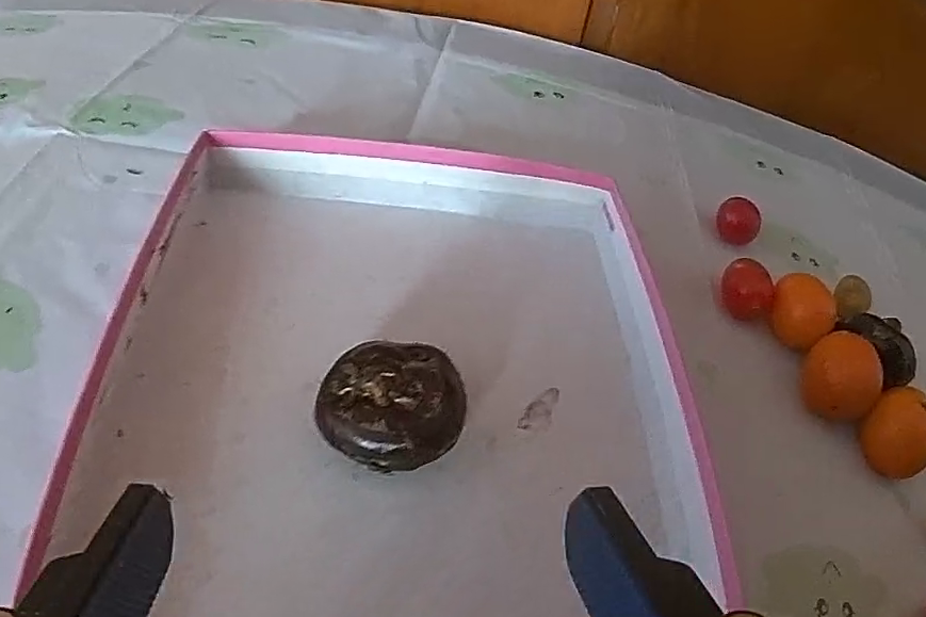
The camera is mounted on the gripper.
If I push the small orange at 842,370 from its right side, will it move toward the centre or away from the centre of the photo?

Toward the centre

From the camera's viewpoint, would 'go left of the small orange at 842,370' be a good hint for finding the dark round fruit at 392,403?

Yes

